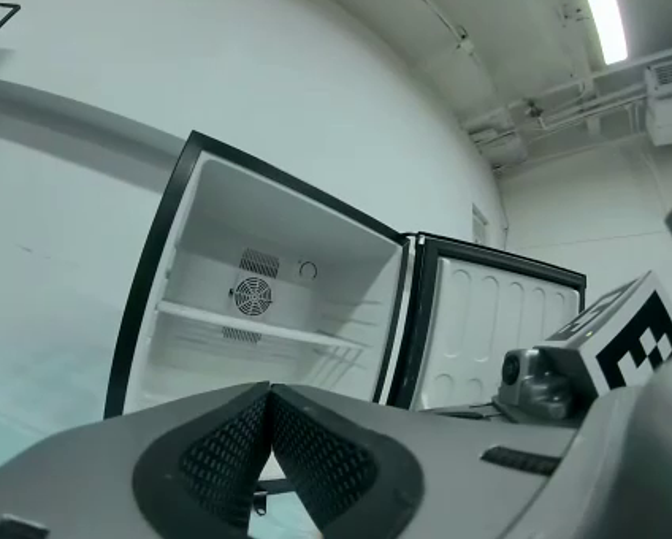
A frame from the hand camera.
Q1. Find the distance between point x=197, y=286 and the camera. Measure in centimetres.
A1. about 39.7 cm

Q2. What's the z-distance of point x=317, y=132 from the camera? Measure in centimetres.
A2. about 94.6 cm

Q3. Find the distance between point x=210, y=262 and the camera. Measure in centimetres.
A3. about 41.2 cm

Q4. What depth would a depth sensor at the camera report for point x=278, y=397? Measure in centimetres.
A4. about 9.2 cm

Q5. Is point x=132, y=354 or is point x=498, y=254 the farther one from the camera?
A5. point x=498, y=254

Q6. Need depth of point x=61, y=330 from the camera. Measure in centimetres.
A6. about 39.7 cm

